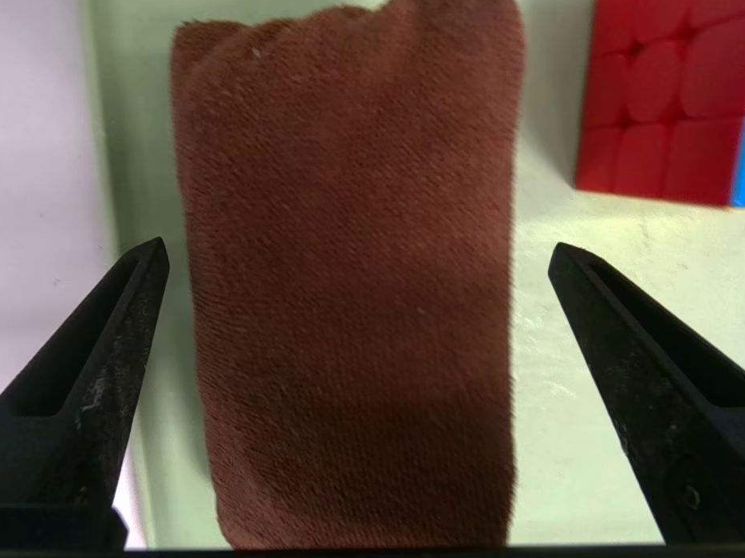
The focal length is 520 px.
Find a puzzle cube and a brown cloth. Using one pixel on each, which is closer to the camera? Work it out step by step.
Puzzle cube: pixel (708, 94), depth ~ 10.7 cm
Brown cloth: pixel (347, 106), depth ~ 8.6 cm
Comparison: 8.6 < 10.7
Answer: brown cloth
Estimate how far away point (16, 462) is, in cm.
6.5
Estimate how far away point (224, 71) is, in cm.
9.1
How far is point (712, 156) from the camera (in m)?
0.107
